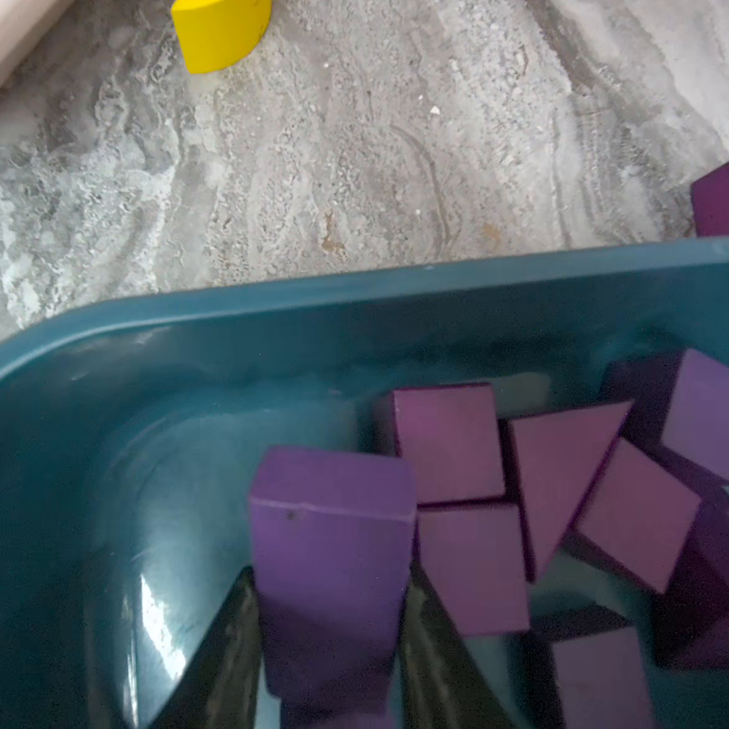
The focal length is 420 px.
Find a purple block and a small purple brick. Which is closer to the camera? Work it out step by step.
Purple block: at (330, 502), depth ≈ 7.5 cm
Small purple brick: at (471, 538), depth ≈ 11.0 cm
Comparison: 7.5 < 11.0
Closer: purple block
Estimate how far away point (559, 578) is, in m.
0.14
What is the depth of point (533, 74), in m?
0.17
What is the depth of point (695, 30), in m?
0.19
